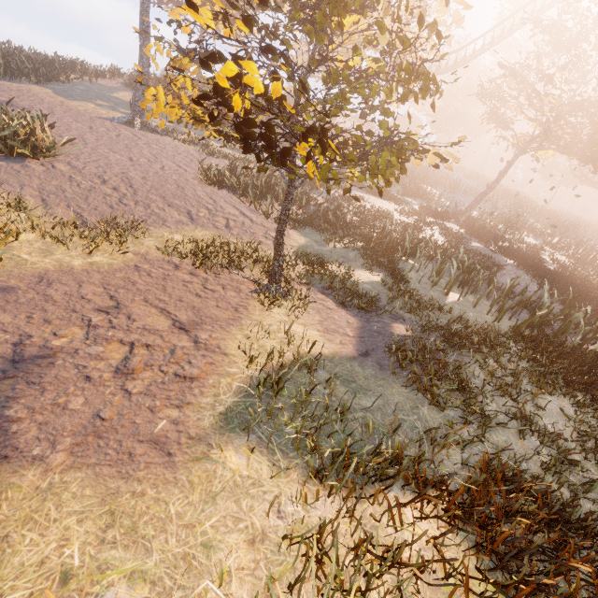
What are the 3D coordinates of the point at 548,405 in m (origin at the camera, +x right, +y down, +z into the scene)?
(5.35, 2.27, 6.39)

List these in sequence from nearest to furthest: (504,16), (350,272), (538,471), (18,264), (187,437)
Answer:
(187,437) < (538,471) < (18,264) < (350,272) < (504,16)

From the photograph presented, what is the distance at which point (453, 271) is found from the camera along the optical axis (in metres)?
10.1

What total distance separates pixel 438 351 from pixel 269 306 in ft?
12.8

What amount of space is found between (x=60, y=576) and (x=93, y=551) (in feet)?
0.66

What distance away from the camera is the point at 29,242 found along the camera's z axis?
254 inches

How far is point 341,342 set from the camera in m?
5.99

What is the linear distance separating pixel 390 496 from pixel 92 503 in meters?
2.84

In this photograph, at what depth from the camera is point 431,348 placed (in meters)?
6.38

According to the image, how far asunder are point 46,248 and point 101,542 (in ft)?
21.2

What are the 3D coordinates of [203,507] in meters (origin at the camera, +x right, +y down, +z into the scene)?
(-0.85, 1.85, 2.65)

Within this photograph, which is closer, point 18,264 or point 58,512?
point 58,512

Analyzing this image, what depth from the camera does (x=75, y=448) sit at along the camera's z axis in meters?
2.84

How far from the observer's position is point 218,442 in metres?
3.05

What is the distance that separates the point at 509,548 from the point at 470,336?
4.80 meters

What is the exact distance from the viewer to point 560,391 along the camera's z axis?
258 inches

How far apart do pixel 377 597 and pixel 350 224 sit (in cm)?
1205

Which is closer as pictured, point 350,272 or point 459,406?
point 459,406

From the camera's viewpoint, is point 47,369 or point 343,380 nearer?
point 47,369

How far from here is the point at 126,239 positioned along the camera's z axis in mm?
7695

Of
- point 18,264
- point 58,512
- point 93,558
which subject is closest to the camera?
point 93,558

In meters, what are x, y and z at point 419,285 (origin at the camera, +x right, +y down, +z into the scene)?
(4.08, -0.46, 10.17)

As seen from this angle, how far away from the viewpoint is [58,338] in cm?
411
